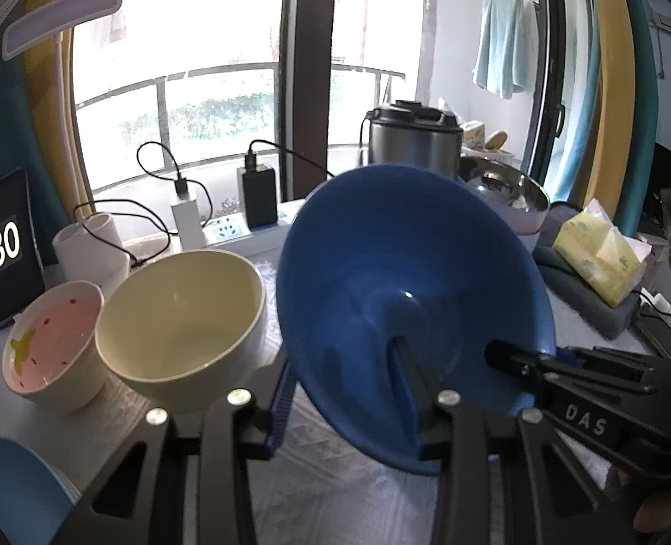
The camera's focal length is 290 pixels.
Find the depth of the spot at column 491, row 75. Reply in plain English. Depth: 1212 mm.
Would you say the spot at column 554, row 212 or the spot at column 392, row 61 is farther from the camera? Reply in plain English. The farther one is the spot at column 392, row 61.
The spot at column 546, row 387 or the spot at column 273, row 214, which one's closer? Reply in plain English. That would be the spot at column 546, row 387.
